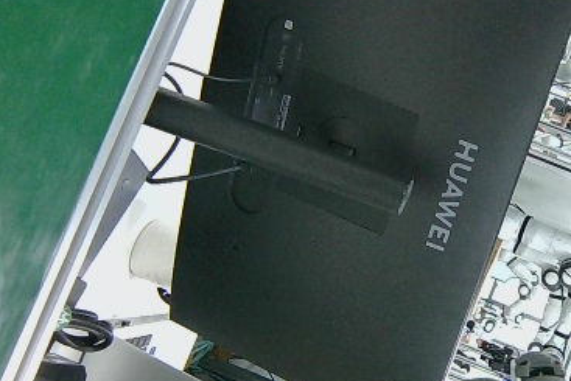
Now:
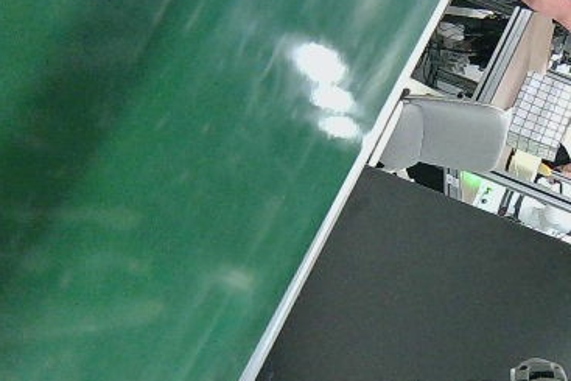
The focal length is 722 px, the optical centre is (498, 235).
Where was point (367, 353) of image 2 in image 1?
[384, 15]
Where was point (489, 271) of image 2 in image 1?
out of view
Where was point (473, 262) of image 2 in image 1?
out of view
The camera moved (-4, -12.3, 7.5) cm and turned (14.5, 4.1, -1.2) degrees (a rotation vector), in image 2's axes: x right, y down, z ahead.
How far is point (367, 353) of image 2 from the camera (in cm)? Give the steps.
Match in image 1: (384, 15)
Lens distortion: small
Without the rotation = (384, 15) rotated by (-14.5, -4.1, 1.2) degrees = (339, 200)
Parallax in y = 200 - 353 = -153 px
Pixels from centre = 200 - 235 = -35 px
Depth = (focal length × move down - pixels from centre × move ahead) / parallax = (722 × (-12.3) - (-35) × 7.5) / (-153) = (-8880.6 - (-262.5)) / (-153) = -8618.1 / (-153) = 56.3 cm
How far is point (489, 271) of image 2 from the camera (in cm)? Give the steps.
Match in image 1: out of view, so can't triangulate
Estimated depth ≈ 55.3 cm
